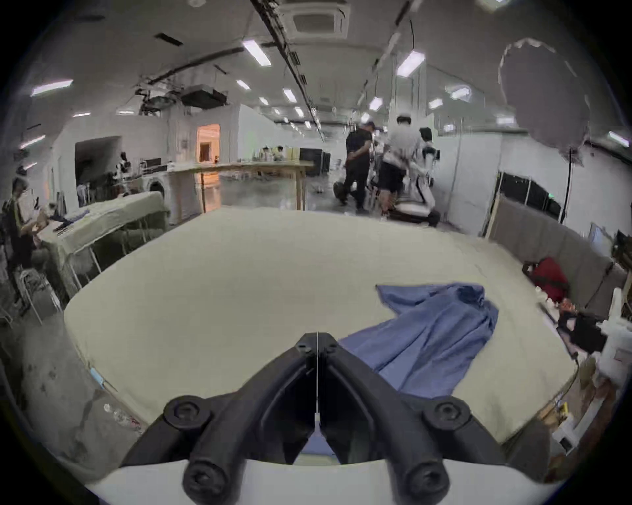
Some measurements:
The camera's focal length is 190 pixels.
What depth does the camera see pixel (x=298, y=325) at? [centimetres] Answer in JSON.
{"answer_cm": 35.1}

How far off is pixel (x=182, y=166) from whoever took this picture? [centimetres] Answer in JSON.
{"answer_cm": 180.5}

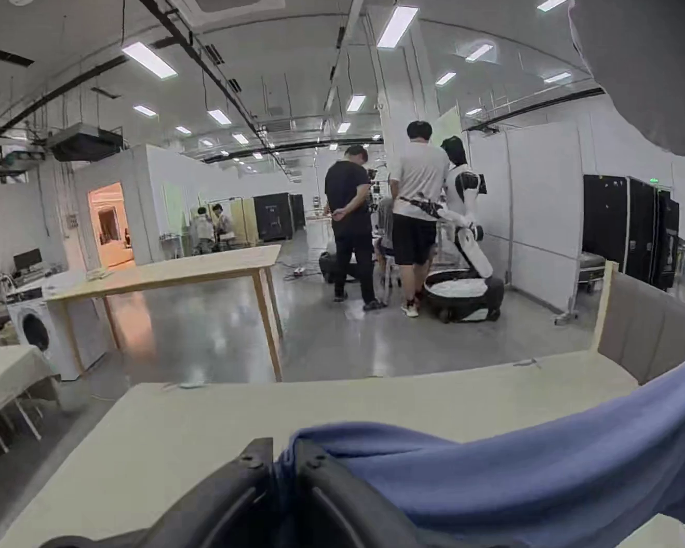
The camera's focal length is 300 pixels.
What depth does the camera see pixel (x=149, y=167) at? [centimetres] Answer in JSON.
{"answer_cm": 543.0}

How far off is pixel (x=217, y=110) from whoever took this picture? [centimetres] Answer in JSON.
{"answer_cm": 571.6}

